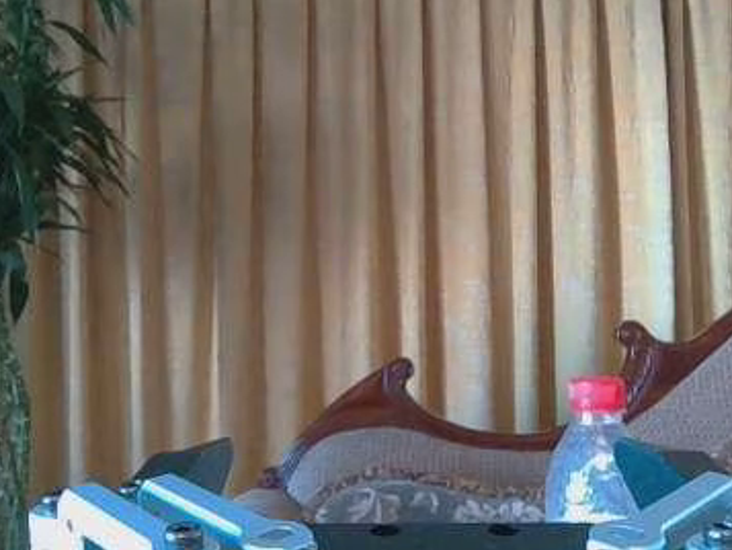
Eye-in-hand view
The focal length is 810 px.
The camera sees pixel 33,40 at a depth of 202 centimeters.
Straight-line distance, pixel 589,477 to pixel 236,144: 222 centimeters.
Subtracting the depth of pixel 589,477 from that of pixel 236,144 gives 209 centimeters.
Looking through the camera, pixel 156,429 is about 255 centimeters away.
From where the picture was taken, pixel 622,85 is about 245 centimeters away.
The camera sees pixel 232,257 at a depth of 255 centimeters.
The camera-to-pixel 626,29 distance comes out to 245 centimeters.
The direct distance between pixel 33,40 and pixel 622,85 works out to 167 centimeters.
